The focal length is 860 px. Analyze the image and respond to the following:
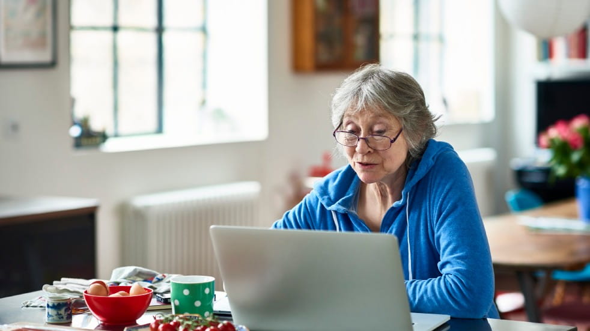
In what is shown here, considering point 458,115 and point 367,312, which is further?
point 458,115

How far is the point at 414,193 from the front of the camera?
2.12 m

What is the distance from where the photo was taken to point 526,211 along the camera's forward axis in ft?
14.5

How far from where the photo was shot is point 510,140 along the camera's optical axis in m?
7.20

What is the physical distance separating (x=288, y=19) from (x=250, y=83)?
18.5 inches

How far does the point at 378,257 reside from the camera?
151 centimetres

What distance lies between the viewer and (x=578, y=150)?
13.5 ft

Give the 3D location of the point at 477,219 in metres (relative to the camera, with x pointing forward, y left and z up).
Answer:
(1.96, -0.41, -0.12)

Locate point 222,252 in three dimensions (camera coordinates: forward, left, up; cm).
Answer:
(165, 14, -17)

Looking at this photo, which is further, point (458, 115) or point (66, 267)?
point (458, 115)

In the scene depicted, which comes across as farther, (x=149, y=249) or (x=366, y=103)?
(x=149, y=249)

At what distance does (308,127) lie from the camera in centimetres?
538

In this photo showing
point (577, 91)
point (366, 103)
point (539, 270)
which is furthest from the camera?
point (577, 91)

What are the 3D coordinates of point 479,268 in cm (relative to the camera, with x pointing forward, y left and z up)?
(188, -40, -22)

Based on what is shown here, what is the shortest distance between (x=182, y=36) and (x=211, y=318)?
346 cm

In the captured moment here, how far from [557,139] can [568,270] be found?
3.52 feet

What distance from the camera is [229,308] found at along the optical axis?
1.84 metres

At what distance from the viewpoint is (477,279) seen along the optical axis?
1866 mm

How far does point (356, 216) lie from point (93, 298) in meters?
0.75

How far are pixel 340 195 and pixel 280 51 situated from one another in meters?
3.02

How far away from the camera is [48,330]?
5.24ft

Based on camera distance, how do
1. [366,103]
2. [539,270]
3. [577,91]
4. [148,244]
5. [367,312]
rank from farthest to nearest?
[577,91] → [148,244] → [539,270] → [366,103] → [367,312]

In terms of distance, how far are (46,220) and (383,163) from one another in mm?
1566
